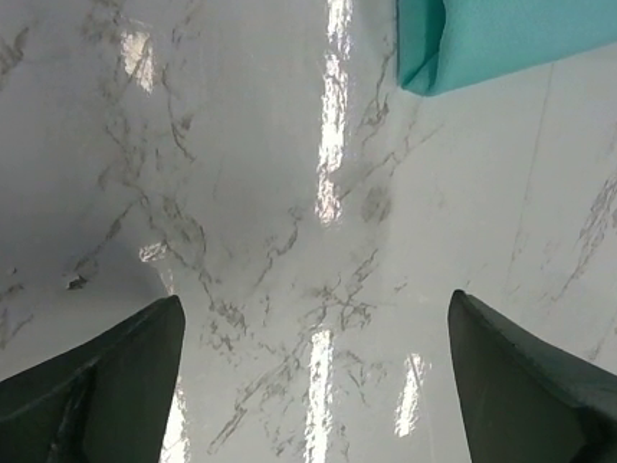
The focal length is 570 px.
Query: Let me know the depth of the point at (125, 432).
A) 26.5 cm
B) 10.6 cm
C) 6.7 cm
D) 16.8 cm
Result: B) 10.6 cm
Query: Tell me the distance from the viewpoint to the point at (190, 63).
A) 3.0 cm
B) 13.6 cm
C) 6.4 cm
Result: B) 13.6 cm
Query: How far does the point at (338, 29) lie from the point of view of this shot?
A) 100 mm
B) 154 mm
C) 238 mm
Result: B) 154 mm
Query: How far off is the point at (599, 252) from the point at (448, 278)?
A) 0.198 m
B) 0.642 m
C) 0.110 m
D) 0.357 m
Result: C) 0.110 m
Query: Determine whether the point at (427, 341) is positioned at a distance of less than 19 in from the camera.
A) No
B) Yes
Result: B) Yes
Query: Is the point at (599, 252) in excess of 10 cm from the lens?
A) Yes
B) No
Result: A) Yes
